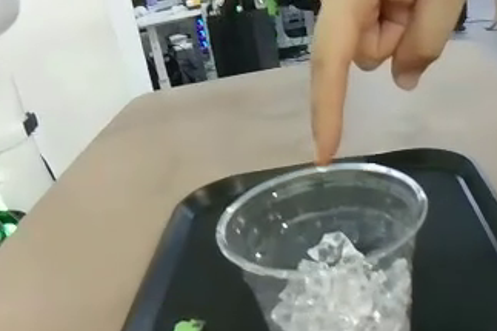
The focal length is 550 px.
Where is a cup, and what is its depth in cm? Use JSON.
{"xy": [319, 237], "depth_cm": 27.7}
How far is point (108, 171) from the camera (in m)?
0.61
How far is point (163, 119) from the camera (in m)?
0.76
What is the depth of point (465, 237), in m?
0.38
